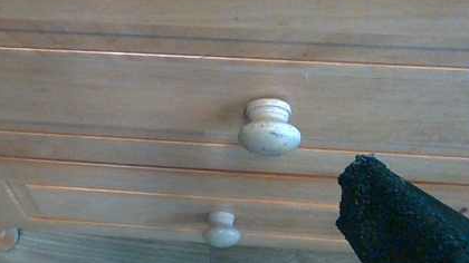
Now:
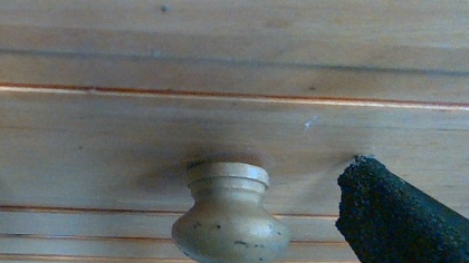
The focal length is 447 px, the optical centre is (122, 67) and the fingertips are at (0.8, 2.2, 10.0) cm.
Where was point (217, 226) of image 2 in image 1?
[261, 126]
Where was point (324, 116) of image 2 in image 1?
[314, 70]
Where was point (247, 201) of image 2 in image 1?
[278, 117]
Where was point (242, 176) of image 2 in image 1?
[274, 105]
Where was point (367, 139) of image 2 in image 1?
[341, 85]
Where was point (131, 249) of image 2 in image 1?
[206, 183]
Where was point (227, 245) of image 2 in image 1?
[267, 134]
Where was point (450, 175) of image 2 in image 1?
[398, 112]
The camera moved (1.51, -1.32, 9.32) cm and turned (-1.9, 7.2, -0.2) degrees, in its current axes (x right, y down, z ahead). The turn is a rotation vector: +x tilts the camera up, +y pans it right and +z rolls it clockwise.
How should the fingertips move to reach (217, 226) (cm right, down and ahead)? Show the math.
Match in image 1: (261, 126)
Lens distortion: small
Corrected for the turn = (261, 126) rotated by (1.9, -7.2, 0.2) degrees = (201, 110)
Shift in y = 110 − 226 = -116 px
Pixels from centre = 110 − 67 = 43 px
Depth = (focal length × move down − pixels from centre × move ahead) / shift = (447 × (-1.32) − 43 × 9.32) / (-116) = (-590.04 − 400.76) / (-116) = -990.8 / (-116) = 8.5 cm
Right of the camera = (x − centre x) × depth / focal length = (217 − 122) × 8.5 / 447 = 1.8 cm
Down from the camera = (y − centre y) × depth / focal length = (226 − 67) × 8.5 / 447 = 3.0 cm
Offset = (right, down, depth) − fingertips = (1.8, 3.0, 8.5) − (0.8, 2.2, 10.0) = (1.0, 0.8, -1.5) cm
Between the fingers? yes
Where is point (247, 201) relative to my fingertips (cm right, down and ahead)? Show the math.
Match in image 1: (278, 117)
Lens distortion: small
Corrected for the turn = (278, 117) rotated by (1.9, -7.2, 0.2) degrees = (217, 101)
Shift in y = 101 − 201 = -100 px
Pixels from centre = 101 − 67 = 34 px
Depth = (focal length × move down − pixels from centre × move ahead) / shift = (447 × (-1.32) − 34 × 9.32) / (-100) = (-590.04 − 316.88) / (-100) = -906.92 / (-100) = 9.1 cm
Right of the camera = (x − centre x) × depth / focal length = (247 − 122) × 9.1 / 447 = 2.5 cm
Down from the camera = (y − centre y) × depth / focal length = (201 − 67) × 9.1 / 447 = 2.7 cm
Offset = (right, down, depth) − fingertips = (2.5, 2.7, 9.1) − (0.8, 2.2, 10.0) = (1.7, 0.5, -0.9) cm
Between the fingers? yes
